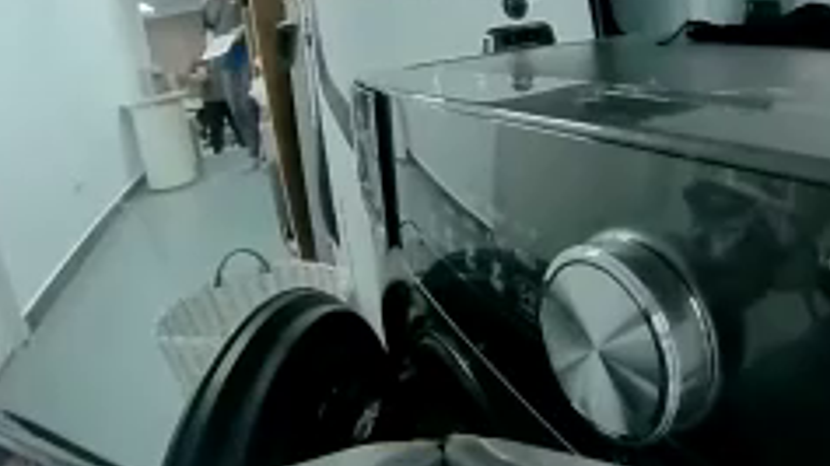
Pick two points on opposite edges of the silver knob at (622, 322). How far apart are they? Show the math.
True size ≈ 5.9 cm
Endpoints: (588, 242), (671, 435)
Apparent size = sqrt((671 - 588)^2 + (435 - 242)^2) = 210 px
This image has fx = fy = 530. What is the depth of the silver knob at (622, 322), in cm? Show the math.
Distance from the camera = focal length * true size / apparent size = 530 * 5.9 / 210 = 14.9 cm
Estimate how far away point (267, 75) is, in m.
1.769
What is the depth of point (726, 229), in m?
0.127
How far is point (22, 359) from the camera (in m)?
1.586
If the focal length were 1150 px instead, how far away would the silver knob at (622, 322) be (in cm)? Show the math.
Distance from the camera = focal length * true size / apparent size = 1150 * 5.9 / 210 = 32.3 cm
